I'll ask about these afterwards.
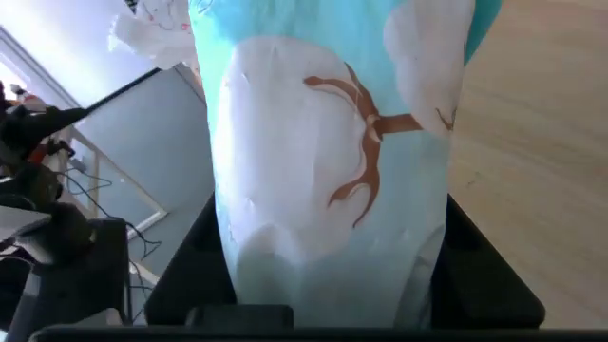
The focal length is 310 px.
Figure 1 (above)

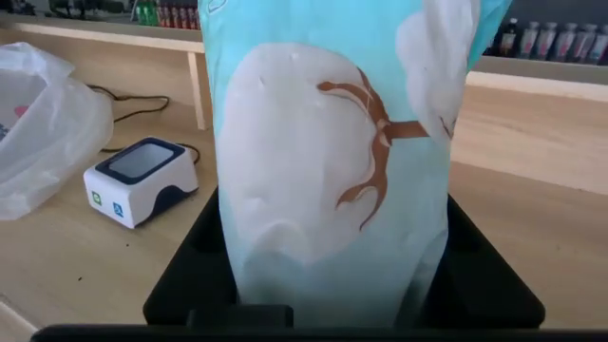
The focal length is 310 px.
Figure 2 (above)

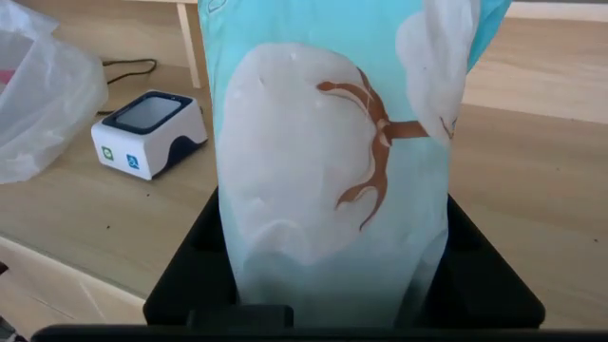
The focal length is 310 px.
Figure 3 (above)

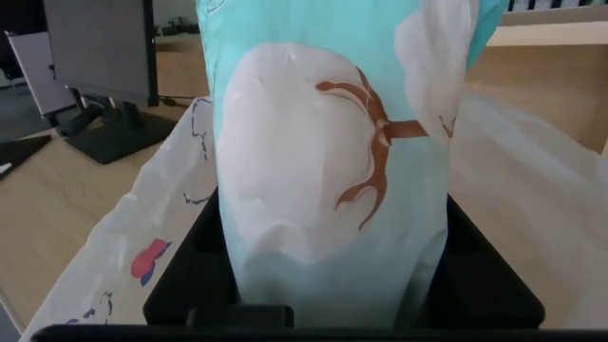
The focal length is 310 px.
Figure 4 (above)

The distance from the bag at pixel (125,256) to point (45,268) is 0.28 m.
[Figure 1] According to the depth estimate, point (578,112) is 0.19 m from the camera.
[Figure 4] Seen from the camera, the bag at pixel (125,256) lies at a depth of 0.15 m.
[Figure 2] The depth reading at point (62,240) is 0.37 m.
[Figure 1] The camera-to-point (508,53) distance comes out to 0.25 m.
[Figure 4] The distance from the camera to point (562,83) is 0.34 m.
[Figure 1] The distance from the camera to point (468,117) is 0.22 m.
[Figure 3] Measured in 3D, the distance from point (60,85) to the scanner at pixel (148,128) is 0.15 m.
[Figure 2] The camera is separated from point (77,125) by 0.44 m.
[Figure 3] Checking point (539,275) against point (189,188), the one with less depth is point (539,275).
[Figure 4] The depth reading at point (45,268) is 0.34 m.
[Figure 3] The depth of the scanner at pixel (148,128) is 0.36 m.
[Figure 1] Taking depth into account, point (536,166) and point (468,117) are 0.06 m apart.
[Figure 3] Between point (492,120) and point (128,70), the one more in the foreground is point (492,120).
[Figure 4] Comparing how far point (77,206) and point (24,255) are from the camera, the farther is point (77,206).
